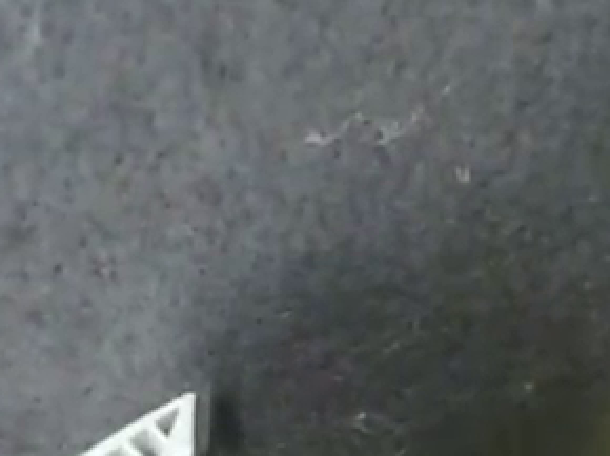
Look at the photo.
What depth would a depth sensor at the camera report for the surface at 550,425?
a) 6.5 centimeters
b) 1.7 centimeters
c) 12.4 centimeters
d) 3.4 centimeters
c)
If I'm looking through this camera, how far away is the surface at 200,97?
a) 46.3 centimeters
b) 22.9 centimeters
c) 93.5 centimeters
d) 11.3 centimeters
d)
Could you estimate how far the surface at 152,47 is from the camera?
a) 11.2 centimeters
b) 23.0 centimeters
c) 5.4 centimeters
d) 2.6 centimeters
a)
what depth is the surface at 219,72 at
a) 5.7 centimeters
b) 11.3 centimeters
b)
